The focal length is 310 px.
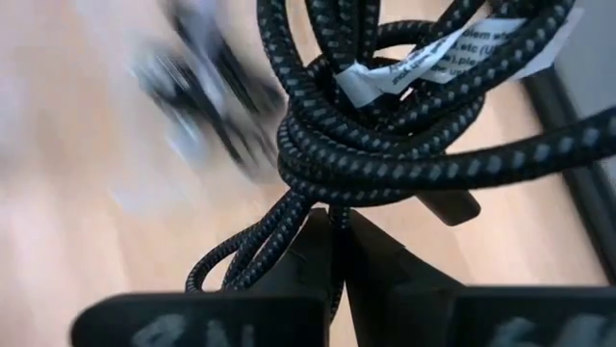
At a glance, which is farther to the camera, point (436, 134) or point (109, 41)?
point (109, 41)

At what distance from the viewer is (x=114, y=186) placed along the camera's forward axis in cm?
26.3

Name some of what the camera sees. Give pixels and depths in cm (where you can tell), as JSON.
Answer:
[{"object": "black cable", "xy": [344, 173]}, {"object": "white label", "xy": [414, 66], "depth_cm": 7.2}]

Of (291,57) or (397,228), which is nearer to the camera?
(291,57)

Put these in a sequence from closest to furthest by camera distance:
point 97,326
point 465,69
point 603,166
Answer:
point 97,326 → point 465,69 → point 603,166

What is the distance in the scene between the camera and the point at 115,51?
265 millimetres

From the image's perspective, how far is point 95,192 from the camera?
26.4 centimetres

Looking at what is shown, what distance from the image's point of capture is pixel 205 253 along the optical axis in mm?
258

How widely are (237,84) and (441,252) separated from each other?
21.4cm

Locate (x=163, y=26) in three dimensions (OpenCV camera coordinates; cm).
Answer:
(-12.2, -12.6, 26.3)

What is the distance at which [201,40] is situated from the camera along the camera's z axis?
26.0cm

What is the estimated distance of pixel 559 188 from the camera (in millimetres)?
242

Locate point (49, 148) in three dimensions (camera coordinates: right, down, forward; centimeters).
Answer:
(-22.3, -2.2, 26.7)

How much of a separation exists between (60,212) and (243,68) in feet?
0.66

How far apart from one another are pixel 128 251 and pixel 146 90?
137mm

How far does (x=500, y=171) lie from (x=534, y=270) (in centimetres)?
24.8

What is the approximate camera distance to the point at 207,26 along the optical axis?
0.26 metres

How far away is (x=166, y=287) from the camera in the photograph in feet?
0.85
